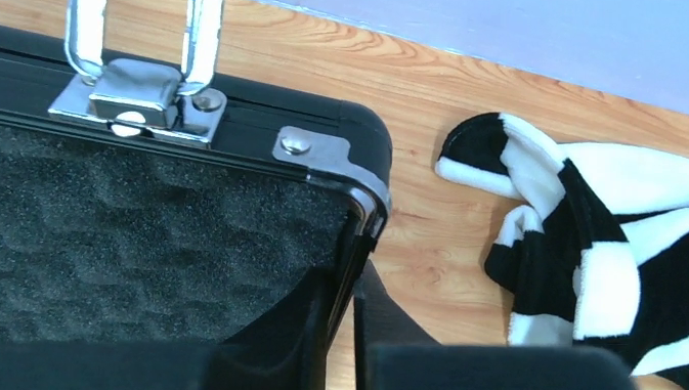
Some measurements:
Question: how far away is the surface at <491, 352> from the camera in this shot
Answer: approx. 0.033 m

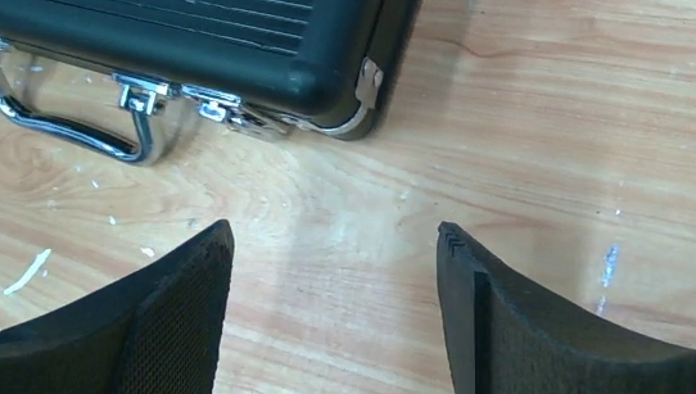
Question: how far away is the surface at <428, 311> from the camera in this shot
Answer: approx. 0.209 m

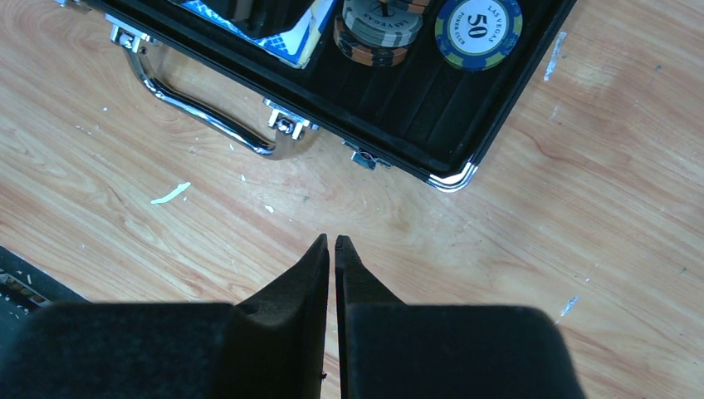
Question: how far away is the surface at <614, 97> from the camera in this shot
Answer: approx. 0.189 m

